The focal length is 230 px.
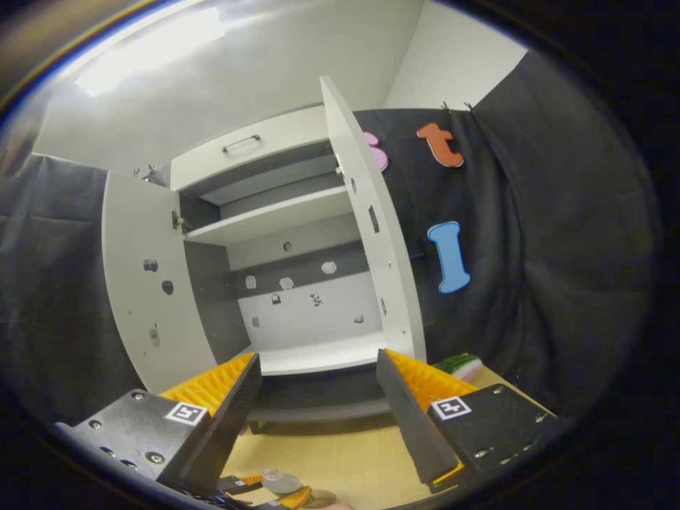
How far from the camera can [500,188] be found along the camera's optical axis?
2.749ft

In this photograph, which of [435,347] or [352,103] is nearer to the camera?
[435,347]

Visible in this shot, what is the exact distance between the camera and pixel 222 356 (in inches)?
21.74

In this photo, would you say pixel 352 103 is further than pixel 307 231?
Yes

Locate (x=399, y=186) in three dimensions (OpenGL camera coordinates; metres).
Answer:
(0.243, 0.310, -0.857)

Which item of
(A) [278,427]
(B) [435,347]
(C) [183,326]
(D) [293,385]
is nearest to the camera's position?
(C) [183,326]

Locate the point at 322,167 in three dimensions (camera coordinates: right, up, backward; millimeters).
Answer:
(-52, 331, -705)

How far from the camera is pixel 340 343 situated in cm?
68.5

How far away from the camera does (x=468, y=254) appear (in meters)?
0.85

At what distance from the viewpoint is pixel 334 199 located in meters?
0.56

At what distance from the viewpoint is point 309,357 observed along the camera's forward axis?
0.61m

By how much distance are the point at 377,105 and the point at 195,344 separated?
2687 millimetres

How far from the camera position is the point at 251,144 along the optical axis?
519 millimetres

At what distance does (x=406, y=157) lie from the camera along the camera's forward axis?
2.813 feet

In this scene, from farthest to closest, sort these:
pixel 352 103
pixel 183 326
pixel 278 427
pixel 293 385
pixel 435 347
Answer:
pixel 352 103
pixel 435 347
pixel 293 385
pixel 278 427
pixel 183 326

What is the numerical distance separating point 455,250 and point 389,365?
0.86m

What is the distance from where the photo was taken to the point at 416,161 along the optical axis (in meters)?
0.86

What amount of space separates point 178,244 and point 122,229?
198 millimetres

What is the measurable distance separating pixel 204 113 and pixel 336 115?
6.618ft

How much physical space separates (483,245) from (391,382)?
0.96 meters

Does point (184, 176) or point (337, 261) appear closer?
point (184, 176)

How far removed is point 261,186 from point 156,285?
1.681 ft

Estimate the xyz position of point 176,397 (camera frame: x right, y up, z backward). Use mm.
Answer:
(-75, -78, -65)
